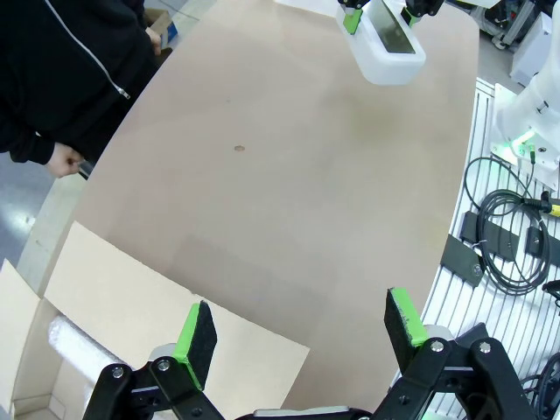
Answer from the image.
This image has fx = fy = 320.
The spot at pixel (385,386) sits 389 mm from the camera.
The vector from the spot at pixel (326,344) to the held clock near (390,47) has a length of 388 mm.
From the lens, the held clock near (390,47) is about 308 mm away.
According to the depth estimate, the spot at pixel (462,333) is 530 mm from the camera.
